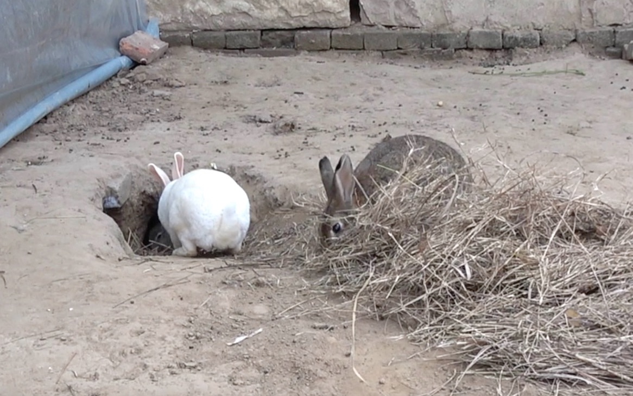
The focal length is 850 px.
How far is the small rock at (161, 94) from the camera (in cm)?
725.4
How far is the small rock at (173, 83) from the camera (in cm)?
748.6
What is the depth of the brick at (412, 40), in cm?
825.0
